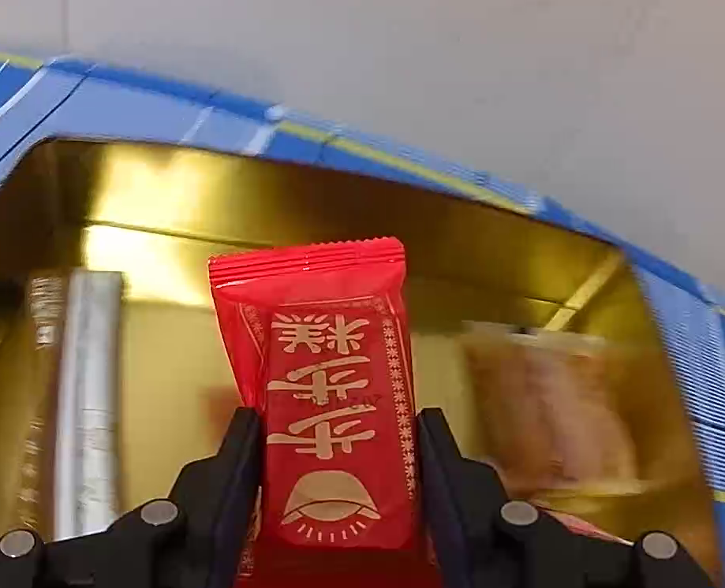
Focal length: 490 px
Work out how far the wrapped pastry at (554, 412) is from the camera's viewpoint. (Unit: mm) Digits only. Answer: 179
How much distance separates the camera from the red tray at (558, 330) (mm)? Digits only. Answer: No red tray visible
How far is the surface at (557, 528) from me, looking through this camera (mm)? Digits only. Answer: 71
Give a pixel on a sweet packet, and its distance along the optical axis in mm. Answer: (341, 428), 102mm
